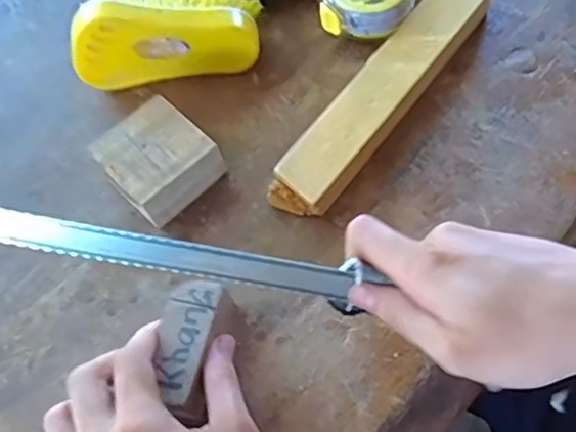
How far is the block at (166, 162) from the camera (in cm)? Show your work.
Endpoints: (125, 118), (195, 201)
Actual size ≈ 7.1 cm
Size in the image = √((195 − 125)² + (201 − 118)²) = 109 px
Focal length ≈ 620 px
Distance = focal length × actual size / size in the image = 620 × 7.1 / 109 = 40.4 cm
